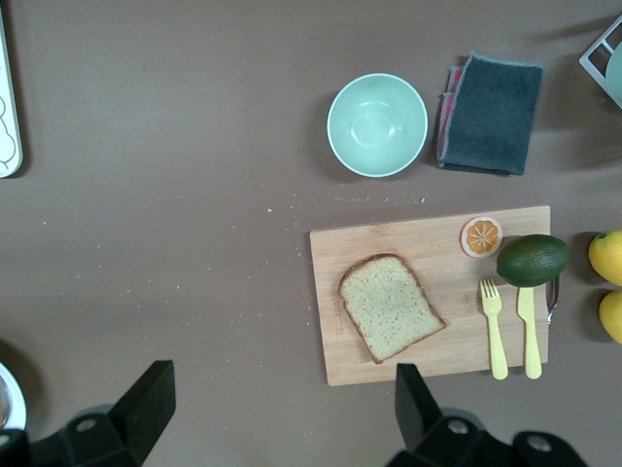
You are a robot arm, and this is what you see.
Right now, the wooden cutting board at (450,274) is 412 mm from the gripper tips.
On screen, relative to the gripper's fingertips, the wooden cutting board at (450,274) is higher.
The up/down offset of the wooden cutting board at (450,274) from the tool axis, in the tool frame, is 37 mm down.
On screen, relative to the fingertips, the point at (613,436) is lower.
